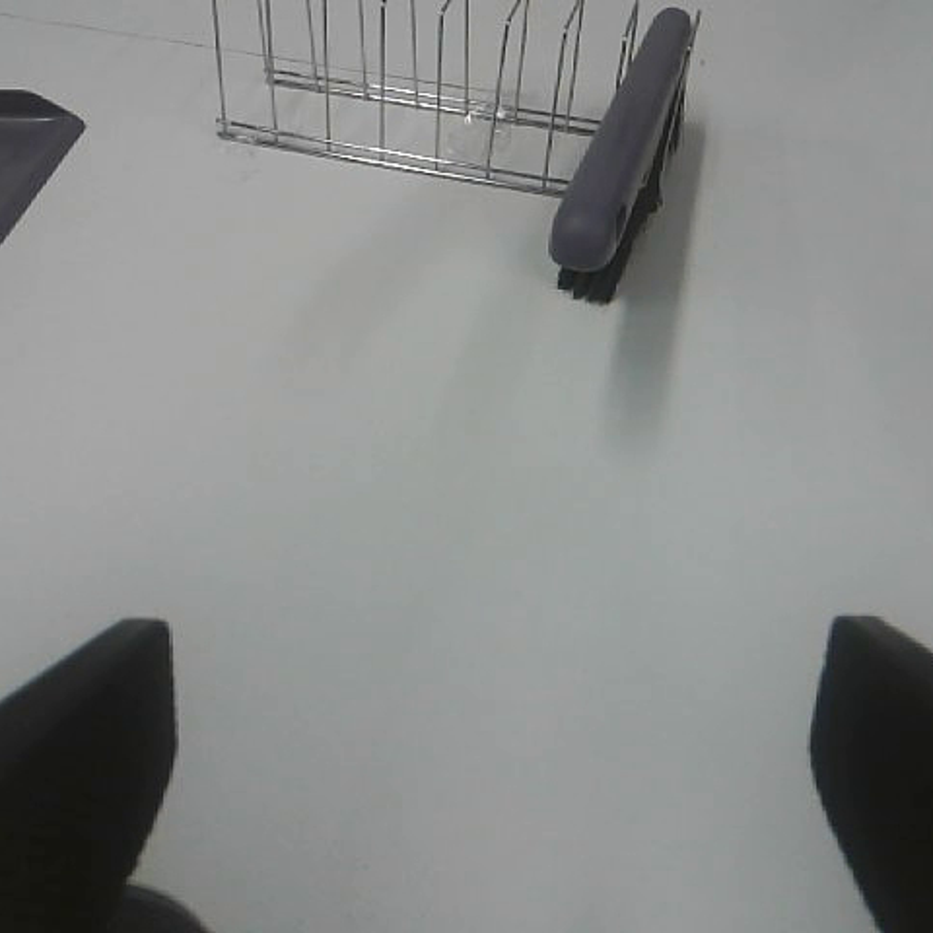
Q1. Which direction and how far sideways to align the fingertips with the brush at [622, 137]? Answer in centimetres. Answer in JSON. Use signs: + is right.
A1. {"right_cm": 7.1}

Q2. Forward gap along the approach axis between gripper tips and the brush at [622, 137]? Answer in centimetres. Answer in JSON.
A2. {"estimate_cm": 39.9}

Q3. Gripper vs the brush at [622, 137] in the camera picture: move up or move down to point straight at it? Answer in JSON.
A3. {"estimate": "up"}

